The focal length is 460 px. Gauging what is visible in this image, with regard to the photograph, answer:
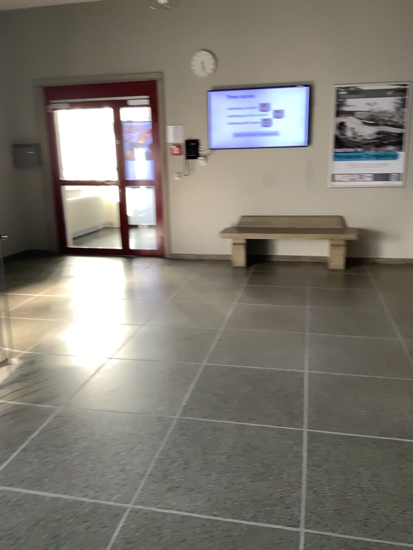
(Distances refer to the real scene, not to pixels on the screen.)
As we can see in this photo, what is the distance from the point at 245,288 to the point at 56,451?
9.89 ft

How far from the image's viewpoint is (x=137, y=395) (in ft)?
9.07

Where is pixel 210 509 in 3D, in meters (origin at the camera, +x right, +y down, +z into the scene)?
(0.01, 0.95, 1.86)

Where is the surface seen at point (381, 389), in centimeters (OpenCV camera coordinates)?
(104, 69, 276)

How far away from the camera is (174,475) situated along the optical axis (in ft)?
6.77

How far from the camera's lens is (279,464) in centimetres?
211

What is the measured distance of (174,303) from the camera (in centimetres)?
452

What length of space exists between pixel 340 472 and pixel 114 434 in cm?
112

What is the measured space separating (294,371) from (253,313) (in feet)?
3.84

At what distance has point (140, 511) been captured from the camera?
185 cm

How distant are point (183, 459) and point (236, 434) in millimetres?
329

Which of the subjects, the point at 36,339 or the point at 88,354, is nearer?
the point at 88,354

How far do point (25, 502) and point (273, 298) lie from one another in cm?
306

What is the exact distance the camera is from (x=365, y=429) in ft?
7.73

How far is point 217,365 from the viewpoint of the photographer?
3.13m

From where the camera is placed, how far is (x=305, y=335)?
3623mm

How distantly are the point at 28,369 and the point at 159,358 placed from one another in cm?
90

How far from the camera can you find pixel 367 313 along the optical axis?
406cm

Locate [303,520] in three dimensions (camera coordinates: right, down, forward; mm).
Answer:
(372, 957, 1786)
